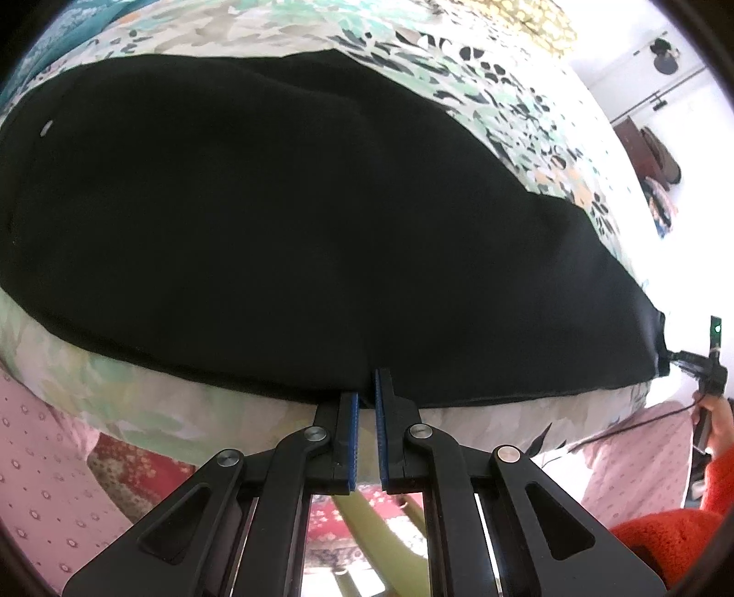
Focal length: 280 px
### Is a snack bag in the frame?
no

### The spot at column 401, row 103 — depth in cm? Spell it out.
sixteen centimetres

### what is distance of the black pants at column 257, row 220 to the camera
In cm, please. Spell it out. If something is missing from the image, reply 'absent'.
thirteen centimetres

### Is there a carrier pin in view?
no

